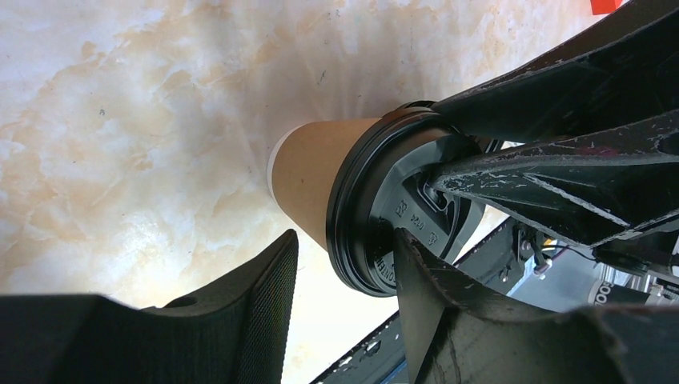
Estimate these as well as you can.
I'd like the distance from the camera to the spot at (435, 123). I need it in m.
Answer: 0.146m
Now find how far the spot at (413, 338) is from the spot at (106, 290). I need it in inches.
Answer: 6.2in
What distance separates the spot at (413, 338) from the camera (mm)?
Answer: 104mm
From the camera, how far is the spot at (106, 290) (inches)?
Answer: 6.8in
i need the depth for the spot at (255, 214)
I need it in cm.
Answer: 21.6cm
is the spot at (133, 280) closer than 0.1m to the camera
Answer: no
